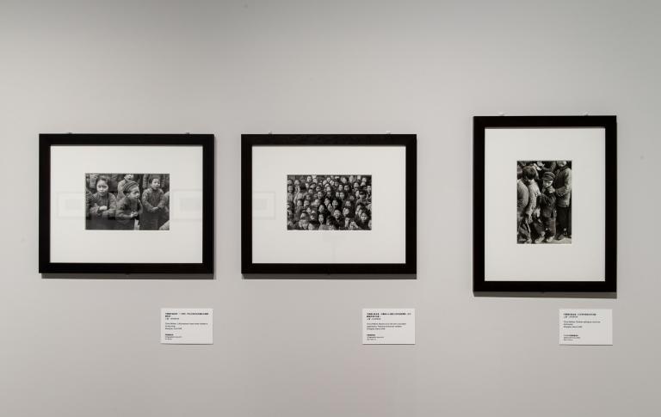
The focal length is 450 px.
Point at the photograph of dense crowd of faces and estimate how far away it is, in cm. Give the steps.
Pixel: (329, 202)
Endpoints: (287, 202), (371, 202)
Span in pixels = 371 - 287 = 84 px
True span ≈ 25.7 cm
Distance = focal length × true span / span in pixels = 450 × 25.7 / 84 = 137.7 cm
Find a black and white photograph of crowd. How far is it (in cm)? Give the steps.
Pixel: (127, 201)
Endpoints: (85, 201), (169, 202)
Span in pixels = √((169 - 85)² + (202 - 201)²) = 84 px
True span ≈ 25.5 cm
Distance = focal length × true span / span in pixels = 450 × 25.5 / 84 = 136.6 cm
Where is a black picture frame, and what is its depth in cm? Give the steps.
Pixel: (607, 201)
Endpoints: (543, 291), (548, 117)
Span in pixels = √((548 - 543)² + (291 - 117)²) = 174 px
True span ≈ 52.4 cm
Distance = focal length × true span / span in pixels = 450 × 52.4 / 174 = 135.5 cm
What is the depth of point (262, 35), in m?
1.383
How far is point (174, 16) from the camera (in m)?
1.388
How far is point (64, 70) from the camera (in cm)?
138.6
